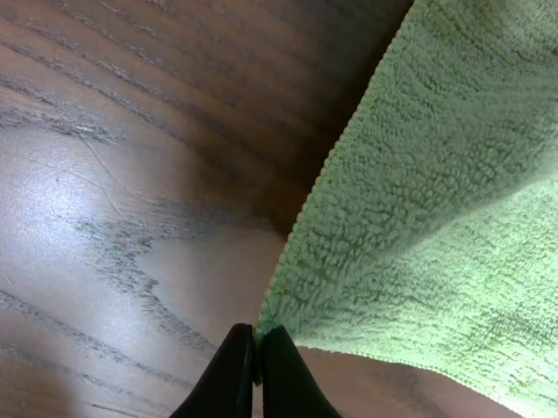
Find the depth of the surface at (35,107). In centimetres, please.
around 10.4 centimetres

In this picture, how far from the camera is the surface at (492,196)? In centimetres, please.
around 13.6 centimetres

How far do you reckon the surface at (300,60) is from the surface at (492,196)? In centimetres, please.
around 8.2 centimetres

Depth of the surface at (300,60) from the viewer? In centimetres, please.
around 11.6 centimetres

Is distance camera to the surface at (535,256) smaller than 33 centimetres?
yes

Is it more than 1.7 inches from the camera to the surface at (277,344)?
yes

